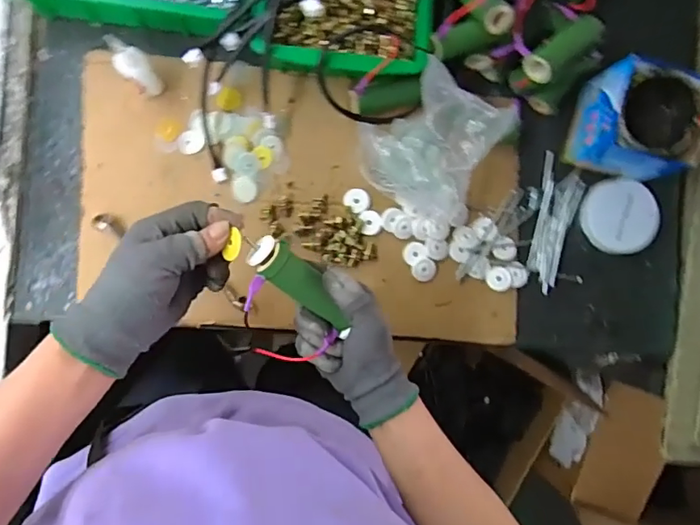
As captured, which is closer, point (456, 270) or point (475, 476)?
point (475, 476)

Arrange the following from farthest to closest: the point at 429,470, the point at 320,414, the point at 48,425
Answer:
the point at 320,414, the point at 429,470, the point at 48,425

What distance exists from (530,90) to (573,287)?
9.21 inches

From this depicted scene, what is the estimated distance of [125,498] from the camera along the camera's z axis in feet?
0.954

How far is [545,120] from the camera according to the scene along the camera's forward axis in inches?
23.87

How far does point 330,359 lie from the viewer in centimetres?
43.3

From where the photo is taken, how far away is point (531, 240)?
60.3 cm

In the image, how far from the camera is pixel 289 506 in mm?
291

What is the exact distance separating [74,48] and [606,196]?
0.618 m

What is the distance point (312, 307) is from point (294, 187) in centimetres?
20.1

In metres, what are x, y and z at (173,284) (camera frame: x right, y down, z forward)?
(-0.125, 0.016, 0.360)

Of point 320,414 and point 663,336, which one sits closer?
point 320,414

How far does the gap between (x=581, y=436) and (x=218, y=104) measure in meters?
1.014

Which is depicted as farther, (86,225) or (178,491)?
(86,225)

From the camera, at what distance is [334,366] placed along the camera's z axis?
17.06 inches

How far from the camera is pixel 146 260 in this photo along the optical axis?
348 millimetres

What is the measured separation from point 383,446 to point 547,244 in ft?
1.041

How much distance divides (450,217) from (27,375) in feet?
1.410

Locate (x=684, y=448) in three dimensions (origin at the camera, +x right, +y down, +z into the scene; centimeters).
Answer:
(40.7, 22.7, 63.8)

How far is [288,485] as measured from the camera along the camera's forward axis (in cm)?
31.2

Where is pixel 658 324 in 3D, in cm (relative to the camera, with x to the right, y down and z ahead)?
(37.6, 7.5, 63.7)

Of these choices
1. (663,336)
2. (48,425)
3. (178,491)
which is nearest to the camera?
(178,491)

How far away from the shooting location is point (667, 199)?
2.036 ft
